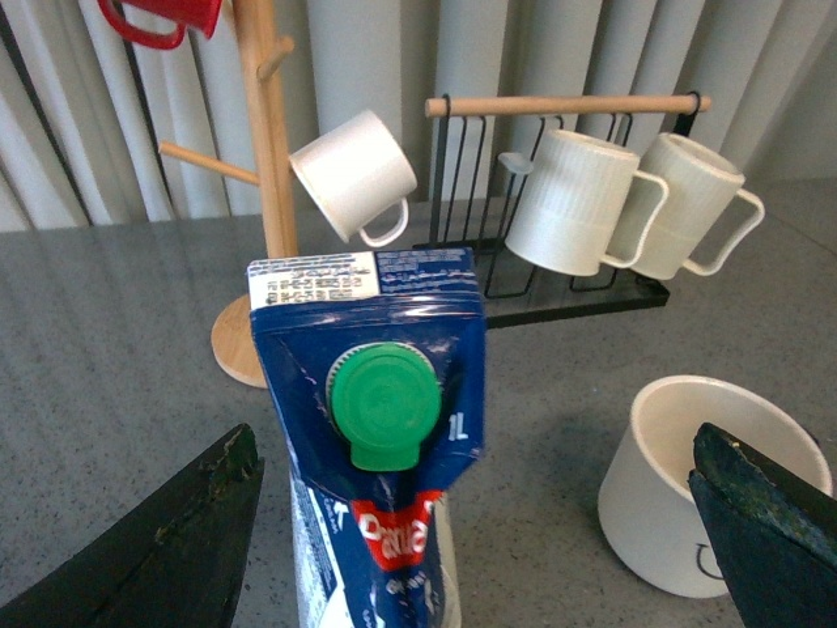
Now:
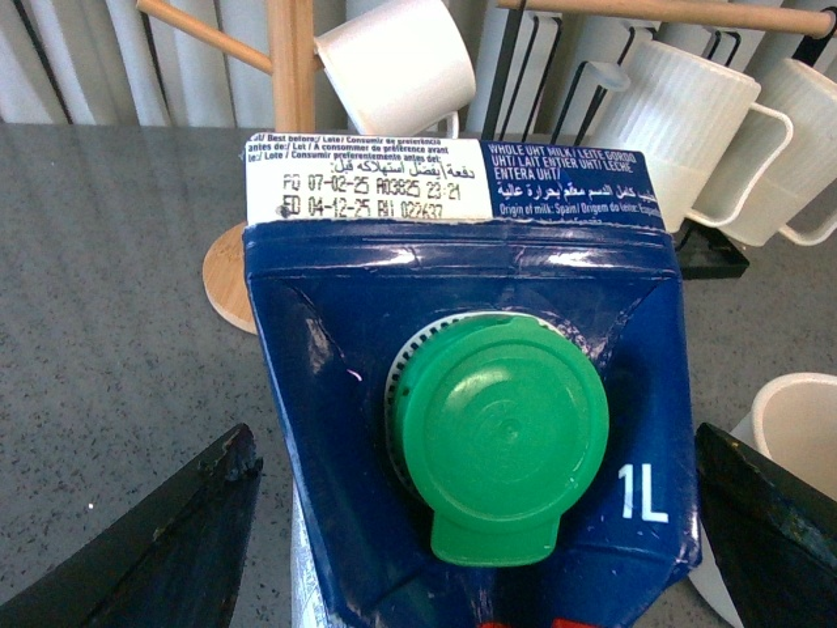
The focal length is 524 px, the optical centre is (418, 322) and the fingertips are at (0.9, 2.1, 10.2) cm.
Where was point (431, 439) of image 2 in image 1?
[347, 407]
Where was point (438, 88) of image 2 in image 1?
[385, 185]
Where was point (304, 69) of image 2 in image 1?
[282, 179]
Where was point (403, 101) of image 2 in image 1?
[358, 197]
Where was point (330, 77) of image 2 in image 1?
[302, 183]
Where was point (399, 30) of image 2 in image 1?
[351, 148]
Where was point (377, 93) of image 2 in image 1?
[338, 194]
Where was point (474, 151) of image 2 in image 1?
[369, 258]
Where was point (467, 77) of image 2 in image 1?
[407, 175]
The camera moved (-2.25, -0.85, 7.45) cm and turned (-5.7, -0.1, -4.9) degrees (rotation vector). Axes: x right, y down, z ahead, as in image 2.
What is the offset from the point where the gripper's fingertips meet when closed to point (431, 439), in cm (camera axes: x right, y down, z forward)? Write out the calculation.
Same point in image 1: (347, 407)
Lens distortion: small
Without the rotation = (347, 407) rotated by (5.7, 0.1, 4.9) degrees = (344, 348)
Shift in y = 348 - 439 = -91 px
Pixels from centre = 348 - 322 = 26 px
Depth = (focal length · move down - pixels from centre · move ahead) / shift = (524 · (-0.85) - 26 · 7.45) / (-91) = (-445.4 - 193.7) / (-91) = -639.1 / (-91) = 7.0 cm
Right of the camera = (x - centre x) · depth / focal length = (431 - 418) · 7.0 / 524 = 0.2 cm
Down from the camera = (y - centre y) · depth / focal length = (439 - 322) · 7.0 / 524 = 1.6 cm
From the fingertips = (right, down, depth) - fingertips = (0.2, 1.6, 7.0) - (0.9, 2.1, 10.2) = (-0.7, -0.5, -3.2) cm
Between the fingers? no
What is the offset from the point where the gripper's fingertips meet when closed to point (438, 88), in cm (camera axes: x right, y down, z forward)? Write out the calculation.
Same point in image 1: (385, 185)
Lens distortion: small
Without the rotation = (385, 185) rotated by (5.7, 0.1, 4.9) degrees = (399, 125)
Shift in x = 399 - 438 = -39 px
Pixels from centre = 399 - 418 = -19 px
Depth = (focal length · move right - pixels from centre · move ahead) / shift = (524 · (-2.25) - (-19) · 7.45) / (-39) = (-1179 - (-141.55)) / (-39) = -1037.45 / (-39) = 26.6 cm
Right of the camera = (x - centre x) · depth / focal length = (438 - 418) · 26.6 / 524 = 1.0 cm
Down from the camera = (y - centre y) · depth / focal length = (88 - 322) · 26.6 / 524 = -11.9 cm
From the fingertips = (right, down, depth) - fingertips = (1.0, -11.9, 26.6) - (0.9, 2.1, 10.2) = (0.1, -14.0, 16.4) cm
Between the fingers? no
